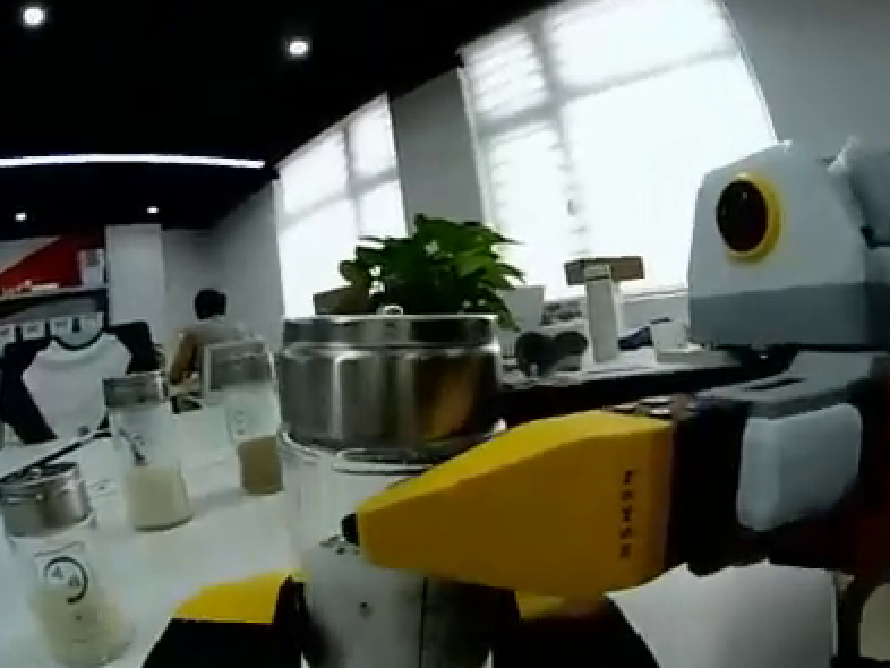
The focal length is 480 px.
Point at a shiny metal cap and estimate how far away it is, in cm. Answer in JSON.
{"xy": [392, 381], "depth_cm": 7.5}
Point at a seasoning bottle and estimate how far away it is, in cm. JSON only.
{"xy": [141, 415], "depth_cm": 31.0}
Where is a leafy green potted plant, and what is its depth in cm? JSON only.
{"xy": [447, 268], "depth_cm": 90.7}
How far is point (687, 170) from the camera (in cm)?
184.0
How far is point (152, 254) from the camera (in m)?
4.645
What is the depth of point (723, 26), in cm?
146.5
